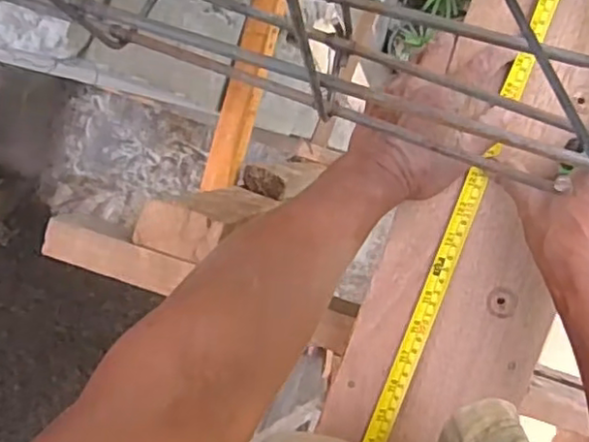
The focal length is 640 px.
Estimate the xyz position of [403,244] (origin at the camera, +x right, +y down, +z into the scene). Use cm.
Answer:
(8.8, 1.9, 50.8)

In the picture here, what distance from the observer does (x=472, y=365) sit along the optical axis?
0.51 meters

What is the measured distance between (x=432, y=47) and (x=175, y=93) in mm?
345

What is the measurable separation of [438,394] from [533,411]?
0.427ft

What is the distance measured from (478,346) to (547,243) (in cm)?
11.9

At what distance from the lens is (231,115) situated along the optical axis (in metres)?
0.88

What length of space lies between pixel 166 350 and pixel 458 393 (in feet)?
1.01

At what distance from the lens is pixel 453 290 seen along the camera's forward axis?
504 mm

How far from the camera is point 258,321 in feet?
1.05

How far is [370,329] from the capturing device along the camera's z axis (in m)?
0.52

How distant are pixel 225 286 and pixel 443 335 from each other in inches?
10.04

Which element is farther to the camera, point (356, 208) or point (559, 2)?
point (559, 2)

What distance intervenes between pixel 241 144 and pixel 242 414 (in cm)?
62.3

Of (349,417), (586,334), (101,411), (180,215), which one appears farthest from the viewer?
(180,215)

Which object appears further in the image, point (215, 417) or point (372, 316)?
point (372, 316)

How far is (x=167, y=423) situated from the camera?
0.854 feet

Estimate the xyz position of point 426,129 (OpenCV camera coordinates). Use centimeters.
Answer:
(9.8, -6.8, 46.3)

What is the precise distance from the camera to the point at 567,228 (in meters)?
0.42

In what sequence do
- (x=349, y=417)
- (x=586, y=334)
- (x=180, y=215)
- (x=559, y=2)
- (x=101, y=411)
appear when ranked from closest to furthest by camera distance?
(x=101, y=411), (x=586, y=334), (x=559, y=2), (x=349, y=417), (x=180, y=215)

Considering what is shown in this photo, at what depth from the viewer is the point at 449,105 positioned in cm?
46.6

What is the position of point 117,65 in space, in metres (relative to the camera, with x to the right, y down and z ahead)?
(-0.159, -0.143, 0.607)

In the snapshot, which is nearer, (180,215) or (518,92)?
(518,92)

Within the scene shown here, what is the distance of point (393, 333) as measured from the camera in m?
0.52
